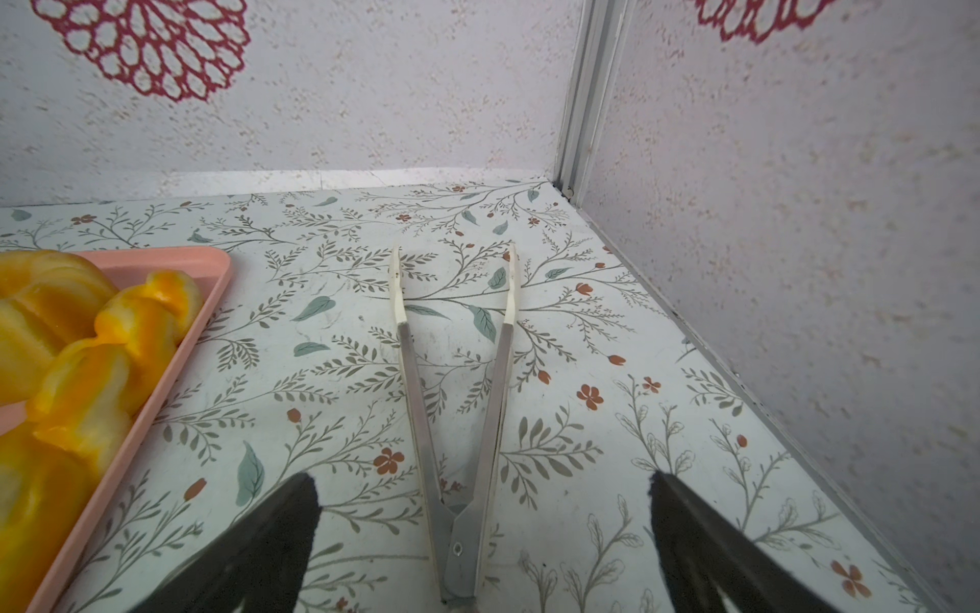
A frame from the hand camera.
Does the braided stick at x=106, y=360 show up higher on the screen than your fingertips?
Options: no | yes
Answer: yes
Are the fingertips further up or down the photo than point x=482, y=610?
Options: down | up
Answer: up
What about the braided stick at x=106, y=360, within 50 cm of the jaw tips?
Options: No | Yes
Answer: Yes
